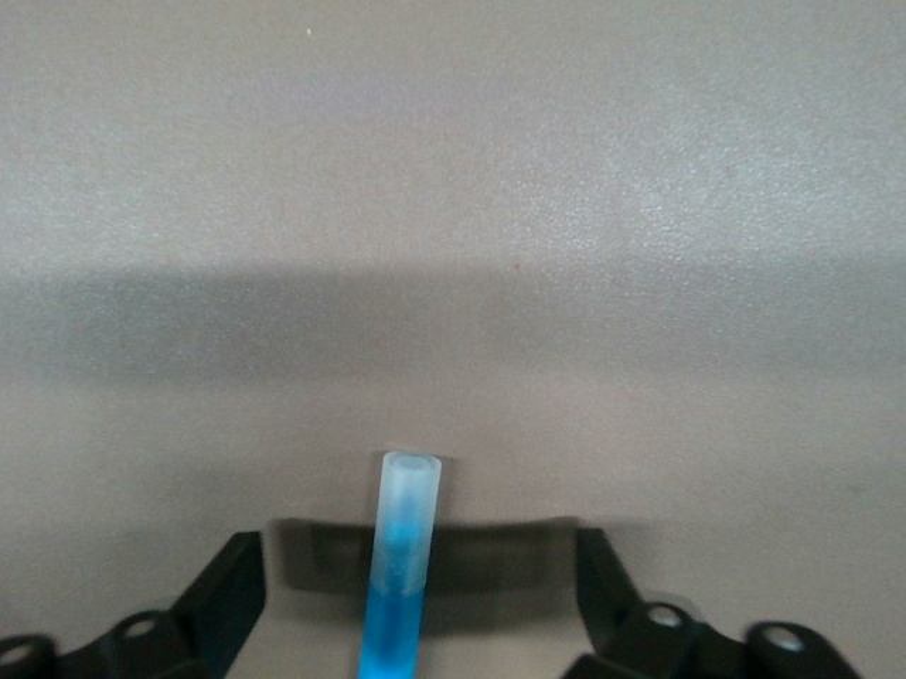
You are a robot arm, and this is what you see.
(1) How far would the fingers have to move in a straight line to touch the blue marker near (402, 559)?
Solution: About 0.9 in from the blue marker near (402, 559).
